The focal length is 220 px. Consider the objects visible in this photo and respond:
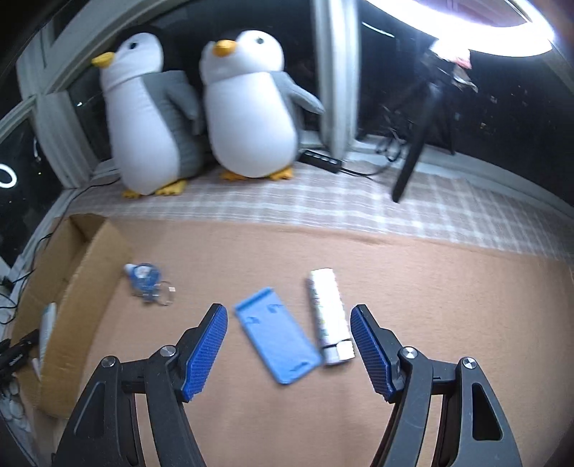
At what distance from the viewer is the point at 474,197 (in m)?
0.251

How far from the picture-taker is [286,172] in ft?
0.964

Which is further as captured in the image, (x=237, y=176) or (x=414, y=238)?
(x=237, y=176)

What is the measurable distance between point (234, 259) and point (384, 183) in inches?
8.63

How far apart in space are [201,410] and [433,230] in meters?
0.299

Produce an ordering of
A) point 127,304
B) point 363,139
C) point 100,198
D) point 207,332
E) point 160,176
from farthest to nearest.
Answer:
point 100,198
point 363,139
point 160,176
point 127,304
point 207,332

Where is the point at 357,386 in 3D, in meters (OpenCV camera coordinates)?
(0.052, 0.104, 0.139)

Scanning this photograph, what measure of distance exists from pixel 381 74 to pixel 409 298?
29.0cm

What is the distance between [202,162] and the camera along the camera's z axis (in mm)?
313

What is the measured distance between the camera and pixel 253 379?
15.0 centimetres

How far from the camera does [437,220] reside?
23.0 cm

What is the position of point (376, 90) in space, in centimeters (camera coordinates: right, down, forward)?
(12.6, -22.6, 23.8)

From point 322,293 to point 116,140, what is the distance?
0.365 m

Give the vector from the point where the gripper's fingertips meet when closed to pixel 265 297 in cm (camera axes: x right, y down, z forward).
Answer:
(-2.1, 0.5, 6.0)

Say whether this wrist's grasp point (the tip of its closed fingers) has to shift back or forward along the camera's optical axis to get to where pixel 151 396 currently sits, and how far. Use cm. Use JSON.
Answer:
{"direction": "back", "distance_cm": 8.2}

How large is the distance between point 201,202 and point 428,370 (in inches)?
11.91

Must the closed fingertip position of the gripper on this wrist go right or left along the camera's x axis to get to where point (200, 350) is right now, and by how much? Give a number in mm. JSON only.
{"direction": "left", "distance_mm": 35}

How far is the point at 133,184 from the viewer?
289 millimetres

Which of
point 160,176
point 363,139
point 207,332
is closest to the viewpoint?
point 207,332

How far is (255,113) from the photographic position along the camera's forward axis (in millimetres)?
218

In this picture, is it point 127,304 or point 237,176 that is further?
point 237,176

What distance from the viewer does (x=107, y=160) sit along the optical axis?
0.445 meters

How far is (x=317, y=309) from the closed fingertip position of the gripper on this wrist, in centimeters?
5.4

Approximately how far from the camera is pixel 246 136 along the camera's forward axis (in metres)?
0.237

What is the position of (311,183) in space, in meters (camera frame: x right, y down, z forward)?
(0.032, -0.089, 0.287)

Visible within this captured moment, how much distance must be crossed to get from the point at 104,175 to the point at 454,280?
2.470 ft
